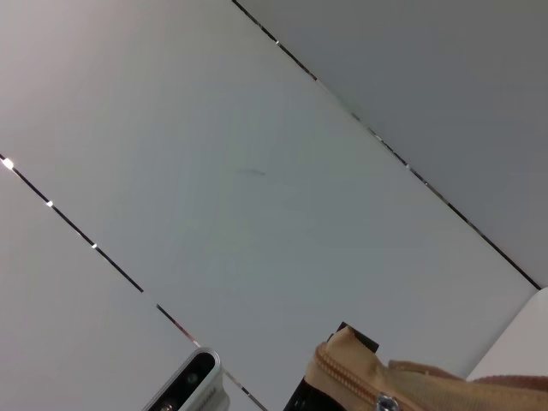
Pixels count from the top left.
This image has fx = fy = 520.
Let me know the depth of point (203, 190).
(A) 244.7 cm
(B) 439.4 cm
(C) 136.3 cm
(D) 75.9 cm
D
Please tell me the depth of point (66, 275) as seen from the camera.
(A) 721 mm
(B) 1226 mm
A
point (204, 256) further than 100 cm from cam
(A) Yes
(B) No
B
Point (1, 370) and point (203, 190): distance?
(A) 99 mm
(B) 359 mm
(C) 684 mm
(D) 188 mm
B
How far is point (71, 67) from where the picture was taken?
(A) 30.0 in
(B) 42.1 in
A
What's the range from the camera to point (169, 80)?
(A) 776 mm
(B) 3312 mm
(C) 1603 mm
A
